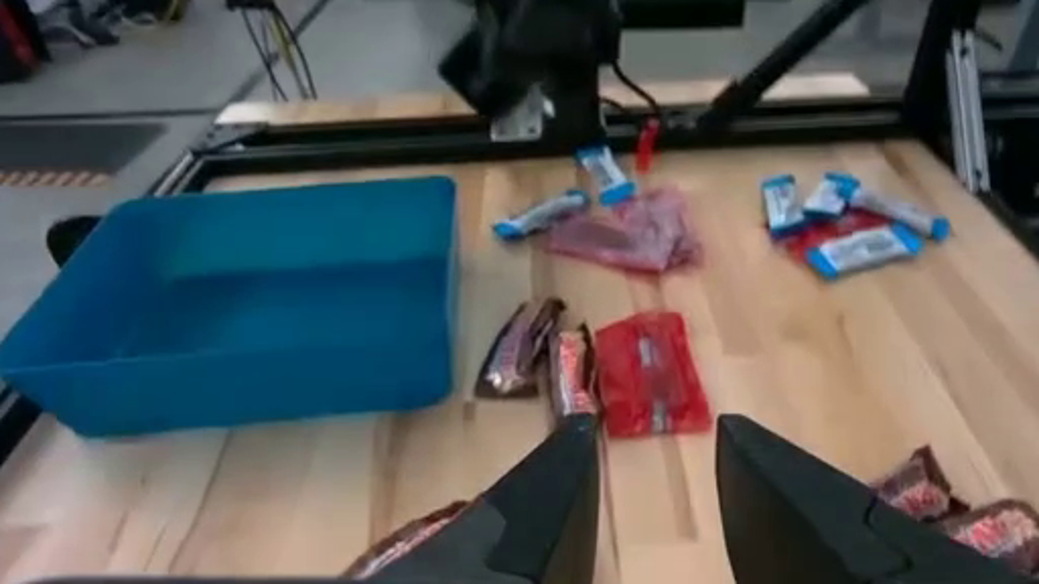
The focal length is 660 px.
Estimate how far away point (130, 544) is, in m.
0.347
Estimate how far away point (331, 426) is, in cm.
40.6
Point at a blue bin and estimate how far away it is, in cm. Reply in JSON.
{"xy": [252, 307], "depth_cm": 49.5}
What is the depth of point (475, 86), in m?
0.488
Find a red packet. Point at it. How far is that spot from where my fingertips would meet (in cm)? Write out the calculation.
Where the fingertips would meet: at (659, 441), depth ≈ 11.0 cm
Red packet: at (648, 382), depth ≈ 41.8 cm
Ahead = object depth − fingertip depth = 41.8 − 11.0 = 30.8 cm
Right of the fingertips ≈ 2.2 cm
Down from the fingertips ≈ 1.6 cm
Straight-line distance = √(ahead² + right² + down²) = √(30.8² + 2.2² + 1.6²) = 30.9 cm
